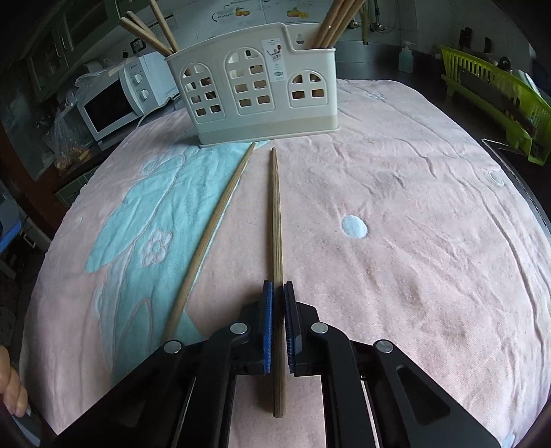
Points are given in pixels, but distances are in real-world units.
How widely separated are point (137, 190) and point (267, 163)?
18.1 centimetres

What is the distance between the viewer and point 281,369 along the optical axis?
102mm

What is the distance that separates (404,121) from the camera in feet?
0.786

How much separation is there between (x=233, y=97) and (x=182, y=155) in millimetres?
119

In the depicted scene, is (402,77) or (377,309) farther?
(402,77)

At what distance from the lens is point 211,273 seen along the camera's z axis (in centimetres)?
14.9

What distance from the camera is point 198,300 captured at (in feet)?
0.451

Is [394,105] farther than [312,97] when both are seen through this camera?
Yes

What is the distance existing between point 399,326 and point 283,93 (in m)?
0.243

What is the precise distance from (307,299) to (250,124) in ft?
0.698

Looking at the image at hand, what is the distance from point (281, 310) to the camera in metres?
0.121

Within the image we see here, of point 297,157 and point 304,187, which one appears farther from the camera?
point 297,157

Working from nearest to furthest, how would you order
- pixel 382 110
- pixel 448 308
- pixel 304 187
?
pixel 448 308 < pixel 304 187 < pixel 382 110

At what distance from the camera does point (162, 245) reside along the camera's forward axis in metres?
0.176

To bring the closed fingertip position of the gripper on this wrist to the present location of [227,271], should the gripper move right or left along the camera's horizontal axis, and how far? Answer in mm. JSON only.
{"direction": "left", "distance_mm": 35}

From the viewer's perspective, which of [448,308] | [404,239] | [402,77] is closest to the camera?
[448,308]

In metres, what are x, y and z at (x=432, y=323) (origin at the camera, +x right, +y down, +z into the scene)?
(0.099, 0.056, 0.097)

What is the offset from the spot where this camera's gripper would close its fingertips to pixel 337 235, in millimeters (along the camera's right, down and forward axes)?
(44, -36, 19)

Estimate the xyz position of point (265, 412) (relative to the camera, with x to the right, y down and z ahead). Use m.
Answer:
(-0.005, 0.100, 0.088)

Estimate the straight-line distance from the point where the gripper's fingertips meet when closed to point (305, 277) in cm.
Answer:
2.2

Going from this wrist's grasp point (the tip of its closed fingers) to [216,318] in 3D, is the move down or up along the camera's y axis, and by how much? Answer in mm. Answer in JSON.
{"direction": "down", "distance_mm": 18}

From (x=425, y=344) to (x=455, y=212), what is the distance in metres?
0.122

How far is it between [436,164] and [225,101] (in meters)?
0.253

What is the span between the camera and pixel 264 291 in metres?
0.111

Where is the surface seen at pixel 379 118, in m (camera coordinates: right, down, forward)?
(0.153, -0.169, 0.250)

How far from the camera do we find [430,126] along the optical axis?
0.226m

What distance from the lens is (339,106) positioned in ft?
0.941
